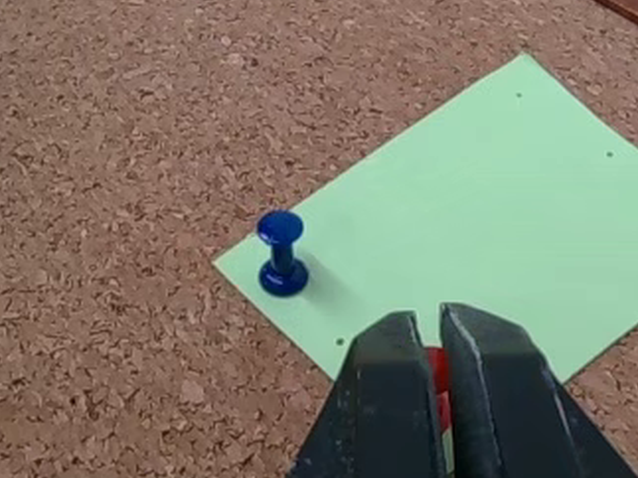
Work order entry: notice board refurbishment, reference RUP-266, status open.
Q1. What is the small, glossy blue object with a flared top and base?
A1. It is a pushpin.

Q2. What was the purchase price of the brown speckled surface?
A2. The photo cannot show that.

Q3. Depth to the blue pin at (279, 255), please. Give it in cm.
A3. 11.6 centimetres

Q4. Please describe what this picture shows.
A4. The picture shows a blue pushpin in a light green piece of paper on a cork surface, with dark gripper jaws around a red object in the foreground.

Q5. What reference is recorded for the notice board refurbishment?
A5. RUP-266

